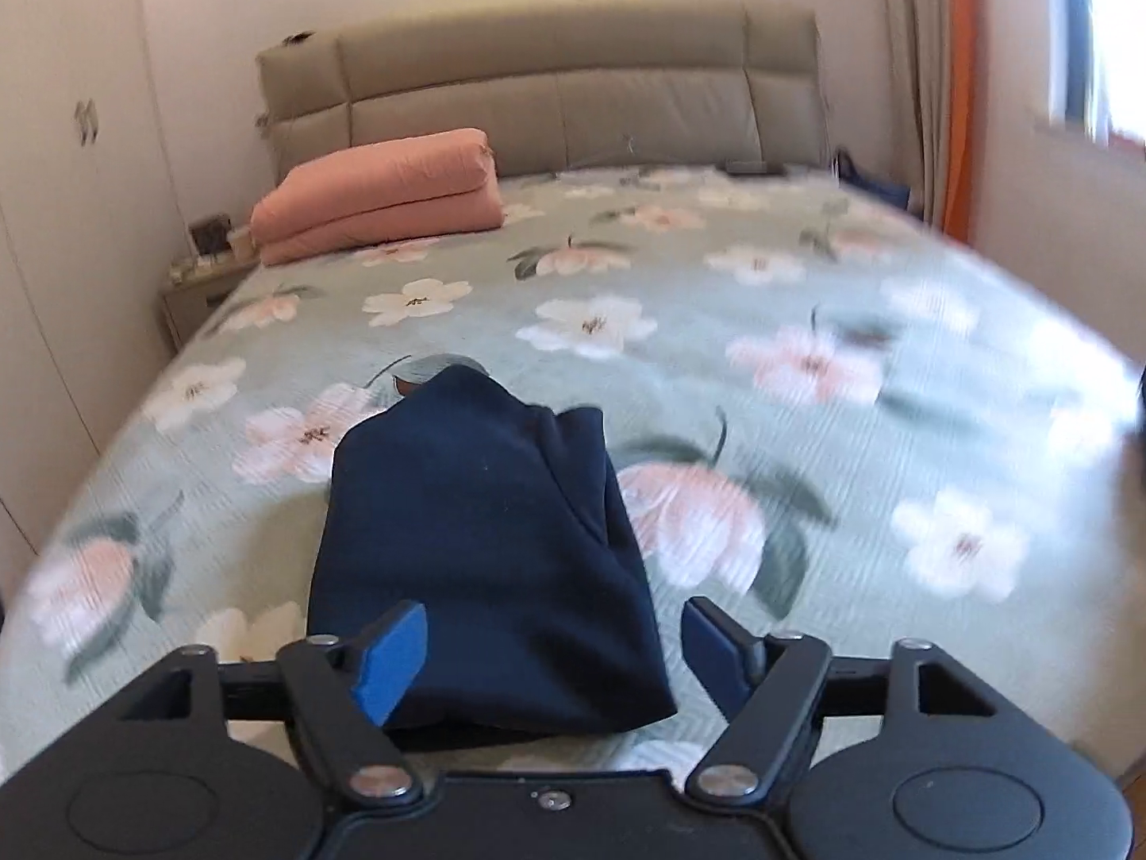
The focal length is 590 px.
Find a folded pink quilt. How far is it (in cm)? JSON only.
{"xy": [385, 190], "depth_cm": 124.3}
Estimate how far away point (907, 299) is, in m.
0.874
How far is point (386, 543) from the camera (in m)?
0.392
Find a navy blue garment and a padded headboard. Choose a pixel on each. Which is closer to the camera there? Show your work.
Navy blue garment: at (484, 547), depth ≈ 40.3 cm
Padded headboard: at (551, 86), depth ≈ 160.0 cm
Depths: 40.3 < 160.0
Answer: navy blue garment
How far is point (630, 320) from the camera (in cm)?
83.1
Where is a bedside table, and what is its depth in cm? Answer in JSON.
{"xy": [202, 293], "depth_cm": 172.3}
